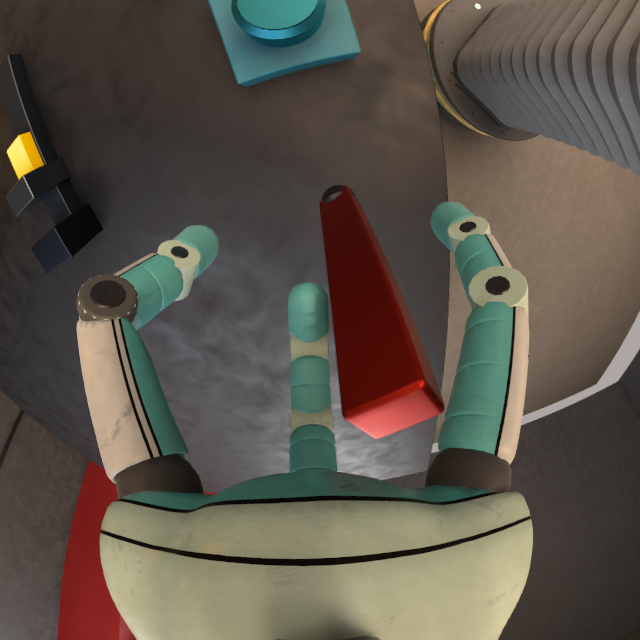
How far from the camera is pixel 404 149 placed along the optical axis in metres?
0.24

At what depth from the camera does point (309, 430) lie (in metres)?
0.11

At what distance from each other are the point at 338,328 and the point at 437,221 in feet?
0.20

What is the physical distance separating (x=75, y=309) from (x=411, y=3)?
1.895ft

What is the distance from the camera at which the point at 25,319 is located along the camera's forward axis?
35.2 cm

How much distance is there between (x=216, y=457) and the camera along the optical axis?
69.7 centimetres

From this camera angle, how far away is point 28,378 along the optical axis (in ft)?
1.56

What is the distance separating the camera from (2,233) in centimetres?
23.9

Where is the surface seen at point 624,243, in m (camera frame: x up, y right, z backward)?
(0.527, 2.098, -1.163)

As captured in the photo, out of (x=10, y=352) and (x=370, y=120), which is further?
(x=10, y=352)

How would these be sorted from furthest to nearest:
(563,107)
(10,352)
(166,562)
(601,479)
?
(601,479) → (10,352) → (563,107) → (166,562)

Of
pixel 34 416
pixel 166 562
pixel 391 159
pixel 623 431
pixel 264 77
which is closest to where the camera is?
pixel 166 562

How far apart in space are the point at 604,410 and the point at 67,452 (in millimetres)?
5399

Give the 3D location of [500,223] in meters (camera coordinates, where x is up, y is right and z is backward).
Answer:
(0.461, 0.863, -1.156)

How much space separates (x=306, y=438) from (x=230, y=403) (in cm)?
44.7

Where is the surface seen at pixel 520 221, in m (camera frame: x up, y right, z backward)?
(0.485, 0.987, -1.142)

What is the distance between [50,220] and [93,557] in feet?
5.43

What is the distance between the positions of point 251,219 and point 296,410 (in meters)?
0.23

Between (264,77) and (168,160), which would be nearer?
(264,77)

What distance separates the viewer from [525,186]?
102.0cm

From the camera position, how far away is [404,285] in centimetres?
35.0

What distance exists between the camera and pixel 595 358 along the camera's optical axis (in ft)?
6.61

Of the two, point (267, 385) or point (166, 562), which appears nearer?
point (166, 562)
